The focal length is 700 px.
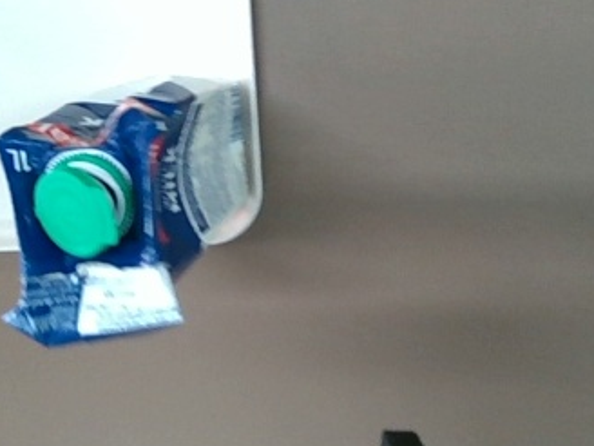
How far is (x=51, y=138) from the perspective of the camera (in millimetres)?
237

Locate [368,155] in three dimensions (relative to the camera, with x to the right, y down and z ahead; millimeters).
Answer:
(41, -40, 418)

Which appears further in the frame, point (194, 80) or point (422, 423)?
point (422, 423)

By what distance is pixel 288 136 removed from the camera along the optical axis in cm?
41.7

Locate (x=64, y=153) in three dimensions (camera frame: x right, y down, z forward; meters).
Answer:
(-0.079, -0.024, 0.230)

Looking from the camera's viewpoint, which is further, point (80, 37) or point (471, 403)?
point (471, 403)

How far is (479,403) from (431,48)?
8.80 inches

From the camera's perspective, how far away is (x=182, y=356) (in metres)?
0.458

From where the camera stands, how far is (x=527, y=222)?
0.426 meters

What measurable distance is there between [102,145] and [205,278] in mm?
218

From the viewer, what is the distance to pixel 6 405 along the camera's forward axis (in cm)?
47.4

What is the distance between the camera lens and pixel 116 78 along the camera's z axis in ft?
1.338

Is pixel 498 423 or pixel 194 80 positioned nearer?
pixel 194 80

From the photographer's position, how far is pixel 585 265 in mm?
432

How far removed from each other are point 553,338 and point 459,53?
18.3cm

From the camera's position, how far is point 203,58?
1.316 feet

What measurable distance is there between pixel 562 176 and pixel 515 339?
104 millimetres
